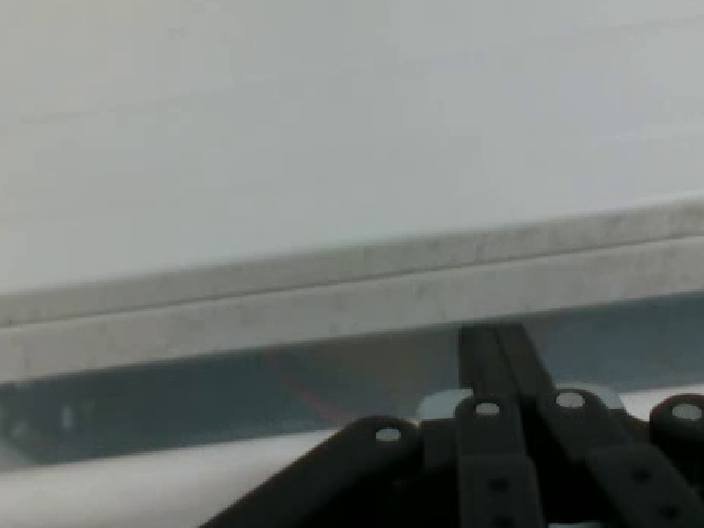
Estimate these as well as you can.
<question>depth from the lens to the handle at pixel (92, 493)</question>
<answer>The handle at pixel (92, 493) sits about 21.9 centimeters away.</answer>
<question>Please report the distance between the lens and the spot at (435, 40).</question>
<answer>The spot at (435, 40) sits about 25.2 centimeters away.</answer>
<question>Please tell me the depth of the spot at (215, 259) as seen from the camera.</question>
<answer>Depth: 22.4 centimeters.</answer>
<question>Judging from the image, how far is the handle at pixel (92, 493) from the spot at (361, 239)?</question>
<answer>Approximately 8.7 centimeters.</answer>
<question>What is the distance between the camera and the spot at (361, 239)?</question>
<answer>It's roughly 22.2 centimeters from the lens.</answer>
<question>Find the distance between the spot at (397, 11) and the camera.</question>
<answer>Its depth is about 26.0 centimeters.</answer>
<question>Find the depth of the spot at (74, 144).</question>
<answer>Close to 24.8 centimeters.</answer>
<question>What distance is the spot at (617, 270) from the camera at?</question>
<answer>The camera is 23.8 centimeters from the spot at (617, 270).</answer>
